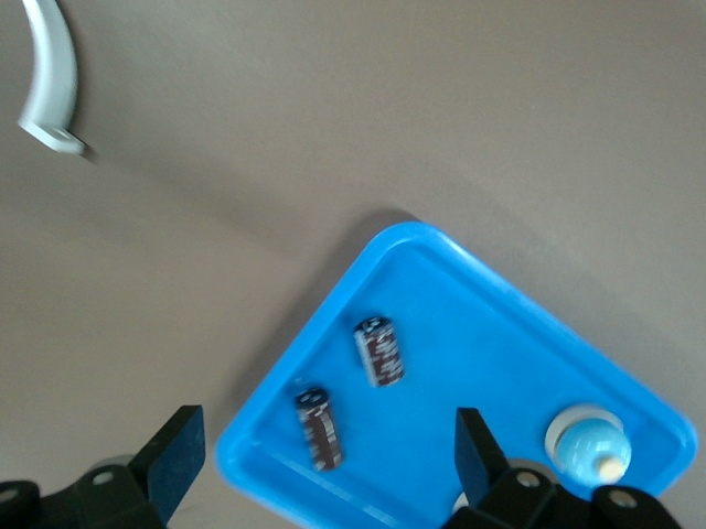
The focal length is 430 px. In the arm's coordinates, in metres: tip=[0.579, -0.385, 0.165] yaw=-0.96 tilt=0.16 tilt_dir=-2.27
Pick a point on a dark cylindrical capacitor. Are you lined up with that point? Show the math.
Dark cylindrical capacitor: at (314, 413)
Where the gripper would land: (333, 309)
Offset right in the picture ≈ -0.017 m
Offset up in the picture ≈ -0.088 m
Picture right, in the arm's axes = (cos(yaw), sin(yaw)) = (cos(-0.96), sin(-0.96)) = (0.574, -0.819)
Picture up, in the arm's axes = (-sin(yaw), cos(yaw)) = (0.819, 0.574)
Move = offset right * picture right + offset up * picture up = -0.017 * (0.574, -0.819) + (-0.088) * (0.819, 0.574) = (-0.082, -0.037) m
New position = tip + move = (0.579, -0.385) + (-0.082, -0.037) = (0.497, -0.422) m
Distance to move = sqrt((-0.082)^2 + (-0.037)^2) = 0.090 m
Lined up (within 0.02 m)? 0.090 >= 0.02, so no
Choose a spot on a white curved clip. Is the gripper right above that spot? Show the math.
White curved clip: at (47, 112)
Where the gripper would land: (333, 309)
Offset right in the picture ≈ -0.183 m
Offset up in the picture ≈ 0.135 m
Picture right, in the arm's axes = (cos(yaw), sin(yaw)) = (cos(-0.96), sin(-0.96)) = (0.574, -0.819)
Picture up, in the arm's axes = (-sin(yaw), cos(yaw)) = (0.819, 0.574)
Move = offset right * picture right + offset up * picture up = -0.183 * (0.574, -0.819) + 0.135 * (0.819, 0.574) = (0.006, 0.227) m
New position = tip + move = (0.579, -0.385) + (0.006, 0.227) = (0.585, -0.158) m
Distance to move = sqrt(0.006^2 + 0.227^2) = 0.227 m
Lined up (within 0.02 m)? 0.227 >= 0.02, so no
